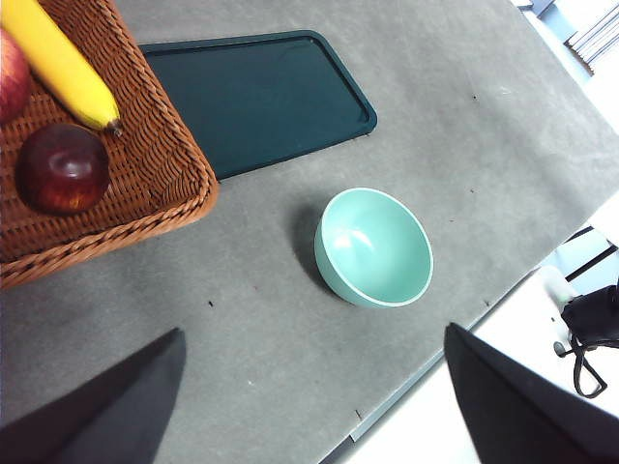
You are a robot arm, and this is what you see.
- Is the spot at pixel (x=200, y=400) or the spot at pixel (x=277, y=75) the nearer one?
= spot at pixel (x=200, y=400)
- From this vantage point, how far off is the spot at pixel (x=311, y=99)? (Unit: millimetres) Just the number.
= 532
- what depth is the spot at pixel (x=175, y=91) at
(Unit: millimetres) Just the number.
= 447
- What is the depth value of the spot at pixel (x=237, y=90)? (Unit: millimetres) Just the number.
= 485
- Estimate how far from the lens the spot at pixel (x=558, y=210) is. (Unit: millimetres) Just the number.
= 670
